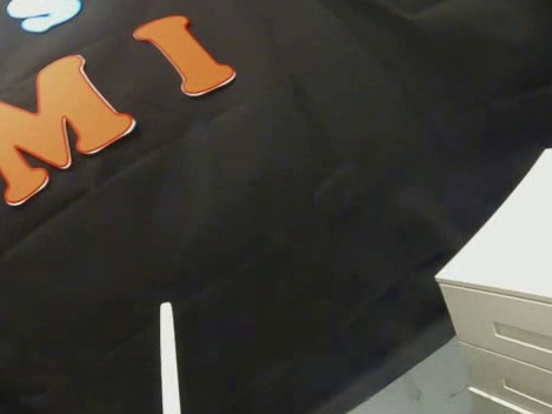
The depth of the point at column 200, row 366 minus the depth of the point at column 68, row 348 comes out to 6 inches.
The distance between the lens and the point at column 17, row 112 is 33 inches.
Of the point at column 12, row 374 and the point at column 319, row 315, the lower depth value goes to the point at column 12, row 374.
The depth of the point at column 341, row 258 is 48 inches.
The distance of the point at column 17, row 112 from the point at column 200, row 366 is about 39 inches.
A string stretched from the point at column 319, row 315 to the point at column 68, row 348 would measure 31 inches.
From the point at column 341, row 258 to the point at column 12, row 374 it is 43 inches.
